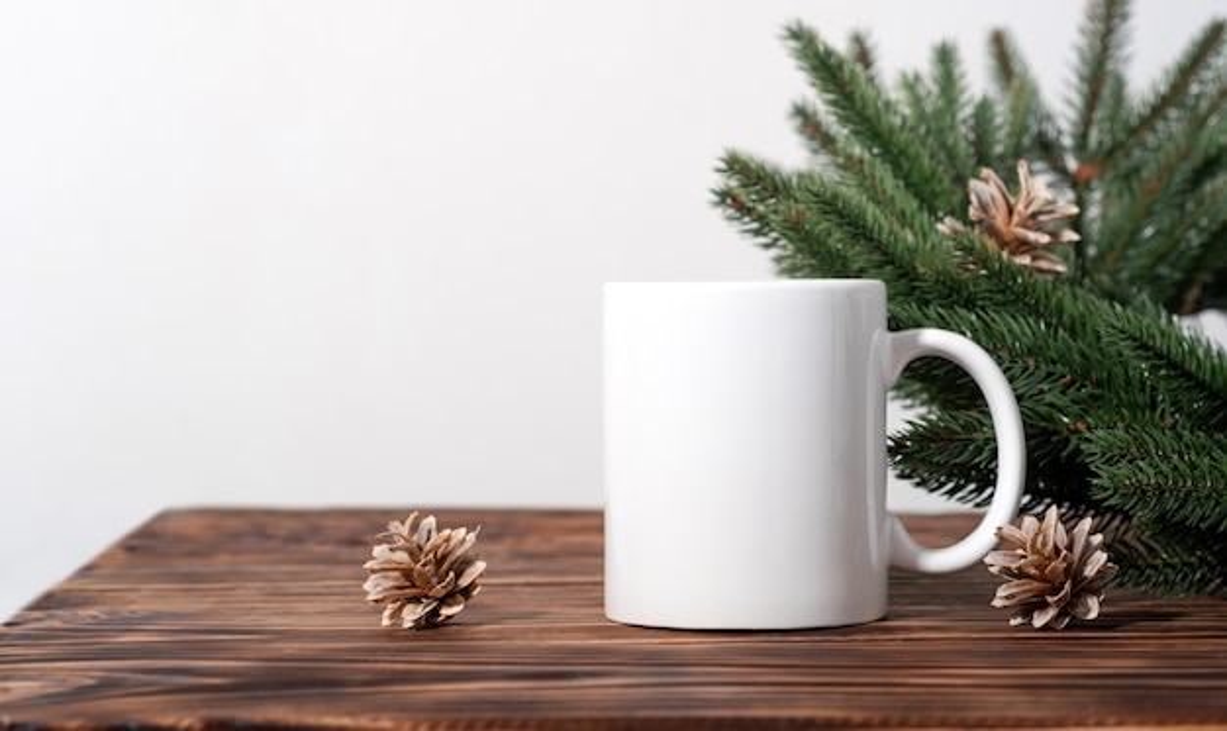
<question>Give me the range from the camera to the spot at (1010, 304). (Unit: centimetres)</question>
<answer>76 cm or so.</answer>
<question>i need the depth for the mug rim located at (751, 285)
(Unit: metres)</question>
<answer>Maybe 0.68 m.</answer>
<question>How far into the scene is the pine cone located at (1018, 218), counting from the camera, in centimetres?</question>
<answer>The camera is 78 cm from the pine cone located at (1018, 218).</answer>
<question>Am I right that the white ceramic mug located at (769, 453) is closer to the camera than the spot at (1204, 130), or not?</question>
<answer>yes</answer>
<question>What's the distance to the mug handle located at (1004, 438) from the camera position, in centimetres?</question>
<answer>Approximately 72 cm.</answer>
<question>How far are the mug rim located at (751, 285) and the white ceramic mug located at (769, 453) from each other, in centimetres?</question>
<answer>That's roughly 5 cm.</answer>
